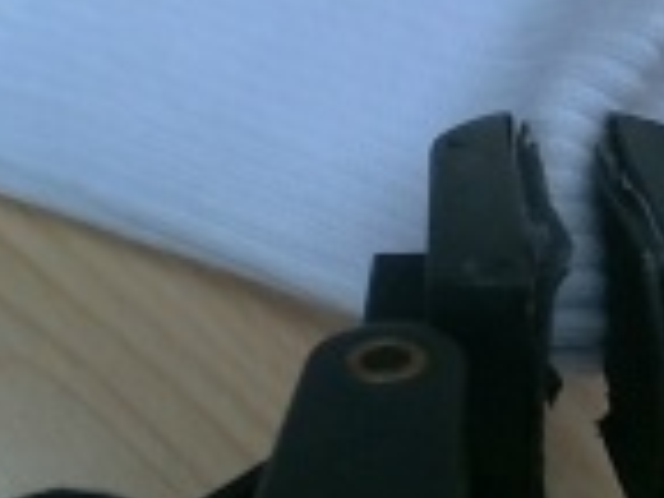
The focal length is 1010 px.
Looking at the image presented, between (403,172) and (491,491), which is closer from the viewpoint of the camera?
(491,491)

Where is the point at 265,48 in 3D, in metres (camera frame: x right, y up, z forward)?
(-0.008, 0.025, 0.126)

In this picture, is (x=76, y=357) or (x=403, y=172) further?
(x=76, y=357)

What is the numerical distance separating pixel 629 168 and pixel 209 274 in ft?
0.18

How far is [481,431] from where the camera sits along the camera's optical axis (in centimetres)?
7.7

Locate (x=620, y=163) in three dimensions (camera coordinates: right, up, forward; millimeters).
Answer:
(27, 8, 91)

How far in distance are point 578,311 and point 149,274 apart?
0.06 metres

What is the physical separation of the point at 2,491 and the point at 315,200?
57 millimetres

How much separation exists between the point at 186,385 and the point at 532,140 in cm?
5.8

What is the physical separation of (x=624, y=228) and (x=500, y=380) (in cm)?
1.8

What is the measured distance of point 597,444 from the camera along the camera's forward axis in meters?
0.10

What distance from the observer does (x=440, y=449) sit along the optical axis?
0.208 feet

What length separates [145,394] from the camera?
135 millimetres

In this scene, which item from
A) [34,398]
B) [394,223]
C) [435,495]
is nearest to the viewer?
[435,495]

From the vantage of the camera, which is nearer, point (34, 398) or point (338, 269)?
point (338, 269)

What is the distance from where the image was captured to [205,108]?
124 millimetres

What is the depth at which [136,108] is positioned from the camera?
12.6 cm

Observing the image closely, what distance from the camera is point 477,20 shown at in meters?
0.12

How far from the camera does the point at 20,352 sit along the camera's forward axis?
14.1 centimetres

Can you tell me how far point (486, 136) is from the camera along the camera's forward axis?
3.94 inches

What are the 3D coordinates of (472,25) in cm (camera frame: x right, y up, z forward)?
(1.7, 2.7, 12.0)

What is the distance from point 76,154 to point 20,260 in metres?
0.02

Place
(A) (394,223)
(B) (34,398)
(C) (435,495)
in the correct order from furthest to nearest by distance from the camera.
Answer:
(B) (34,398), (A) (394,223), (C) (435,495)
